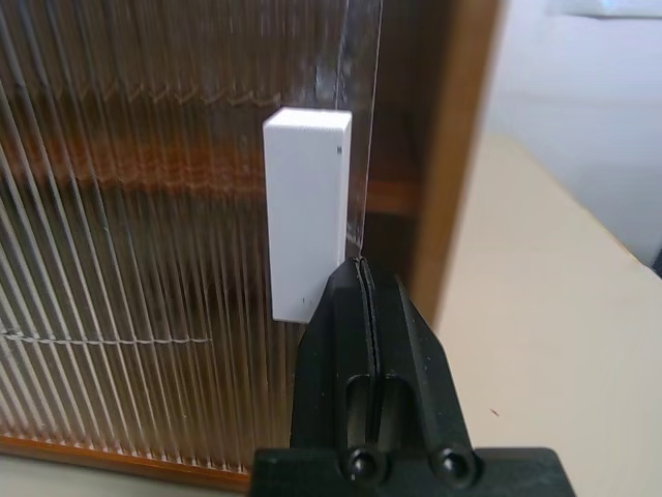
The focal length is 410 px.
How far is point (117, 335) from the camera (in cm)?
12.9
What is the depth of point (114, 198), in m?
0.105
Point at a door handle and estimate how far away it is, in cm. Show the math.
Pixel: (306, 213)
Edge pixels: (267, 215), (347, 215)
Apparent size = 347 − 267 = 80 px
Real size ≈ 1.8 cm
Distance = focal length × real size ÷ apparent size = 410 × 1.8 ÷ 80 = 9.2 cm
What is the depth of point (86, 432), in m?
0.172
